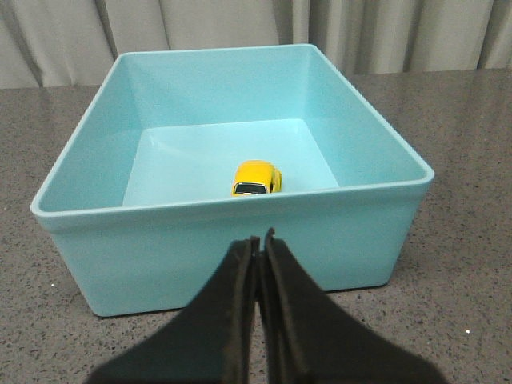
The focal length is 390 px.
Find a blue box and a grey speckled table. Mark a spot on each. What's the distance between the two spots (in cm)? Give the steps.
Blue box: at (240, 228), depth ≈ 23.7 cm
Grey speckled table: at (464, 263), depth ≈ 31.6 cm
Offset in the image plane ≈ 18.0 cm
Depth offset = 31.6 − 23.7 = 7.9 cm
Total distance = √(offset in the image plane² + depth offset²) = √(18.0² + 7.9²) = 19.7 cm
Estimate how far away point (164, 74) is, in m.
0.49
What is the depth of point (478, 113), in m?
0.55
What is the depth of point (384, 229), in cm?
25.5
